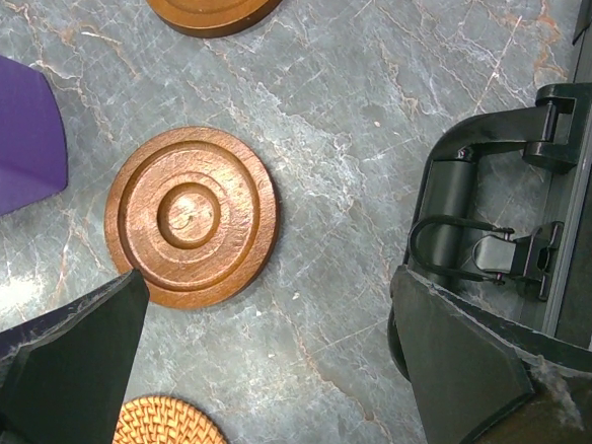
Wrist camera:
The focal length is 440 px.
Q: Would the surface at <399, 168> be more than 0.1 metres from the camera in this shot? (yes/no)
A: yes
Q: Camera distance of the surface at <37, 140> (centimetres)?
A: Roughly 26.8 centimetres from the viewpoint.
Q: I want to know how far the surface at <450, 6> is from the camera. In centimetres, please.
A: 26.0 centimetres or so.
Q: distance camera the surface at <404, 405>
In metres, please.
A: About 0.233 metres.
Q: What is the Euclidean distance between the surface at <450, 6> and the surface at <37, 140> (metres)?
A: 0.264 metres or so.
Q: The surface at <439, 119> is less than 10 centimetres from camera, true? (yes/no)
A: no
